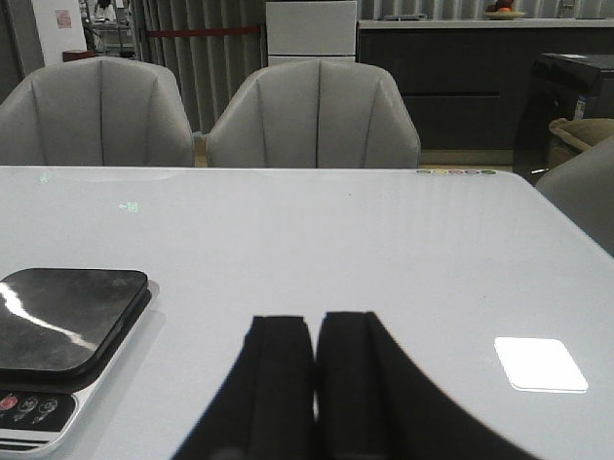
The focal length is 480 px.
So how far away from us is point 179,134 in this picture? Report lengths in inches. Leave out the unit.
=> 42
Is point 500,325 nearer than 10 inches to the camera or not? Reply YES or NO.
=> NO
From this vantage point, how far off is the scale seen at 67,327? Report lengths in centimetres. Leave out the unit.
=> 38
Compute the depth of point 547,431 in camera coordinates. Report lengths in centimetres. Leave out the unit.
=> 34
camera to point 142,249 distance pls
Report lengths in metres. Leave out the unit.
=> 0.58
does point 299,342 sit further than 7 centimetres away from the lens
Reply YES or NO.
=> YES
